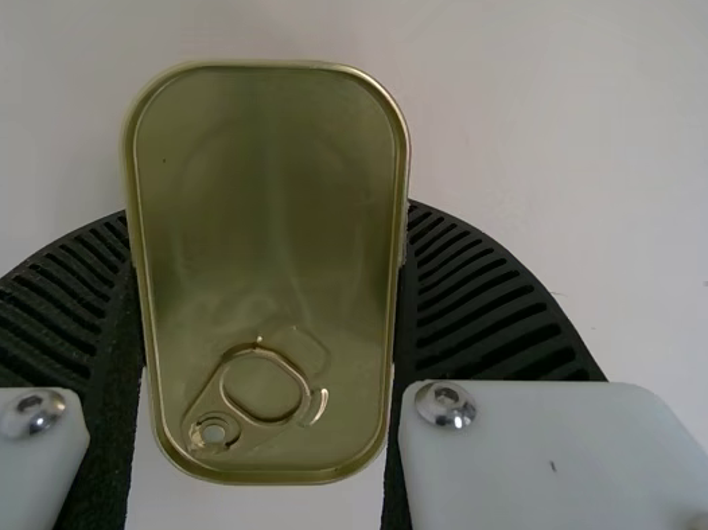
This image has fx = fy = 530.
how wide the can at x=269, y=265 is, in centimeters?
Maybe 5.2 centimeters.

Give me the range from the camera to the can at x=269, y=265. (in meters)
Approximately 0.108 meters.

